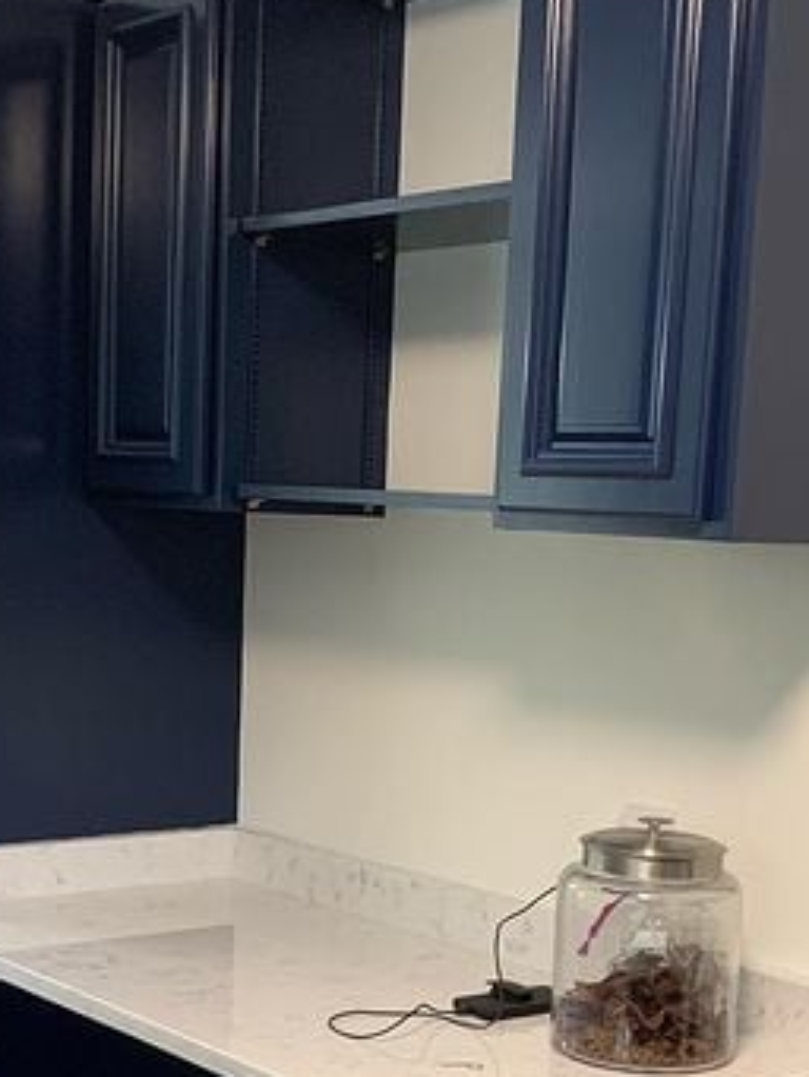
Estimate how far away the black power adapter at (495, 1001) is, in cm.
266.0
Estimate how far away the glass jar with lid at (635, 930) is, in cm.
246.7
